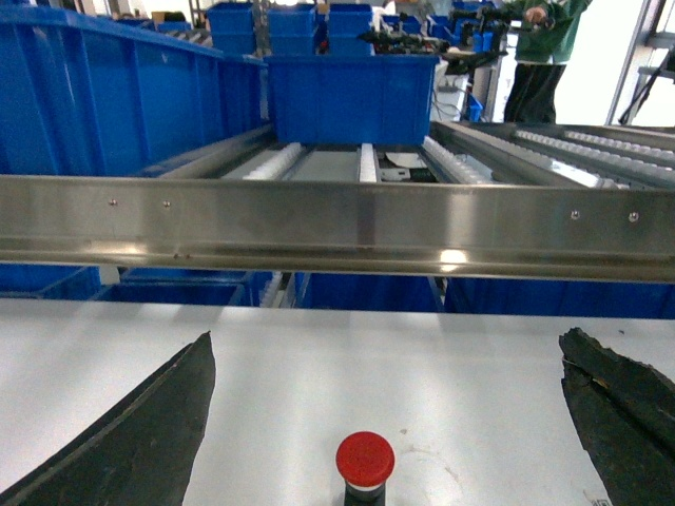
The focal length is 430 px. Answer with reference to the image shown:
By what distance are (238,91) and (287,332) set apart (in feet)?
1.942

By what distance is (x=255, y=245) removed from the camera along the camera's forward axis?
440 mm

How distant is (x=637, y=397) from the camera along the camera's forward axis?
0.077 meters

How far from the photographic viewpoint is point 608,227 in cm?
41.4

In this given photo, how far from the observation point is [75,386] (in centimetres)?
41.5

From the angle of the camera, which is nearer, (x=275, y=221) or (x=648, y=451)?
(x=648, y=451)

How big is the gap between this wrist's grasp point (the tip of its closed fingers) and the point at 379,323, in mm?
406

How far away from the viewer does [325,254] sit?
447 millimetres

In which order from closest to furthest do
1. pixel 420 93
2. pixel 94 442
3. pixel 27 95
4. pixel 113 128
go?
pixel 94 442
pixel 27 95
pixel 113 128
pixel 420 93

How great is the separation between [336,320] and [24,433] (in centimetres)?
30.9

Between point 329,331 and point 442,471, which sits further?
point 329,331

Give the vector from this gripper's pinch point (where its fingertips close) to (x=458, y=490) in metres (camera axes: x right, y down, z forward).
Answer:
(0.078, 0.155, 0.228)

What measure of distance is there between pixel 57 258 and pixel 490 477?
0.477 m

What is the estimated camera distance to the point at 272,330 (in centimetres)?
48.9

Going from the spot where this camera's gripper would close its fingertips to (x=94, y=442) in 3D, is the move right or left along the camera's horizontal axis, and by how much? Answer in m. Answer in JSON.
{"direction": "left", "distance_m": 0.050}

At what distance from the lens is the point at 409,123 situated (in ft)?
2.896

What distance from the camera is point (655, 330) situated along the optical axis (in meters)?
0.497

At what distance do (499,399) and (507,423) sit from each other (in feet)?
0.090

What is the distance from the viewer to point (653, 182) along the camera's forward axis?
682 millimetres

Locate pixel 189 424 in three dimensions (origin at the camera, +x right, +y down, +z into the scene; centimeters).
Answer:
(-3.2, 3.4, 8.7)

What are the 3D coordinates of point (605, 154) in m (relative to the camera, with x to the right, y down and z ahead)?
(0.513, -0.212, 0.837)

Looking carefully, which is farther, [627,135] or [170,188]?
[627,135]

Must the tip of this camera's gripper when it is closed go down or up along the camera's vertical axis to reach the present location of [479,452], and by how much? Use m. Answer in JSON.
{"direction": "down", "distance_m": 0.139}

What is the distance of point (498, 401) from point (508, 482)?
83 millimetres

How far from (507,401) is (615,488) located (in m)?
0.346

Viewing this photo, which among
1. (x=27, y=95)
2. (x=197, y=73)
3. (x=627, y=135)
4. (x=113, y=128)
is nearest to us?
(x=27, y=95)

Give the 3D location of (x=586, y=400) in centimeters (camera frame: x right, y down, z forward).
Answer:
(5.2, 3.0, 9.1)
